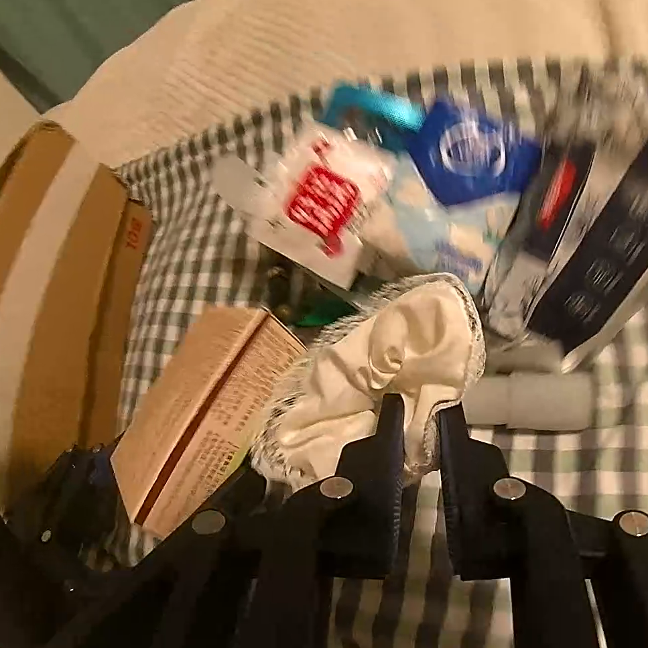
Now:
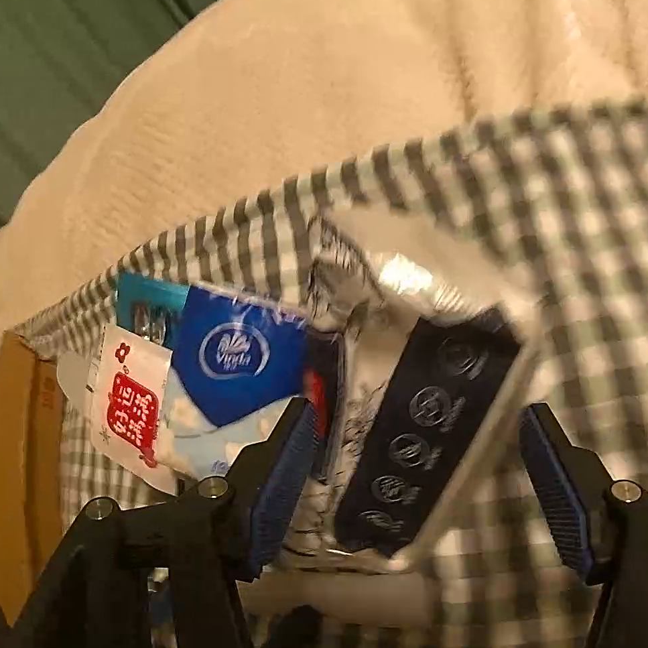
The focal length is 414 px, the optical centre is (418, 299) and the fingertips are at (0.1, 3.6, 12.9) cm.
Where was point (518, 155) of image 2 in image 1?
out of view
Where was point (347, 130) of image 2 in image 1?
[511, 39]
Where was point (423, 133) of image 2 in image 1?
[587, 55]
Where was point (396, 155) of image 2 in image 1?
[566, 66]
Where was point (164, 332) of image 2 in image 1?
[379, 137]
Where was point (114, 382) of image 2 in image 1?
[305, 172]
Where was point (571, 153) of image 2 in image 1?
out of view
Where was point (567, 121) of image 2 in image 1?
out of view
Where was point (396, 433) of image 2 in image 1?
[617, 224]
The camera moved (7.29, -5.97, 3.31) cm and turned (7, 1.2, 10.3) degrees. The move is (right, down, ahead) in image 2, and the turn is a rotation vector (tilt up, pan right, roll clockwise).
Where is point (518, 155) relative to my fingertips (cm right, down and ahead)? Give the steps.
Match in image 1: out of view, so can't triangulate
Estimated depth ≈ 17.4 cm
Right of the camera ≈ 4.5 cm
Down from the camera ≈ -6.5 cm
Offset = (right, down, depth) - fingertips = (4.5, -6.5, 17.4) - (0.1, 3.6, 12.9) = (4.4, -10.1, 4.5) cm
If I closed now, would that point be between the fingertips? no
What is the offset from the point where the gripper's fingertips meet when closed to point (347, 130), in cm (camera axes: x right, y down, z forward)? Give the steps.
Match in image 1: (511, 39)
Lens distortion: too large to triangulate
Estimated depth ≈ 23.2 cm
Right of the camera ≈ -4.3 cm
Down from the camera ≈ -10.2 cm
Offset = (right, down, depth) - fingertips = (-4.3, -10.2, 23.2) - (0.1, 3.6, 12.9) = (-4.4, -13.8, 10.3) cm
If I closed now, would that point be between the fingertips? no
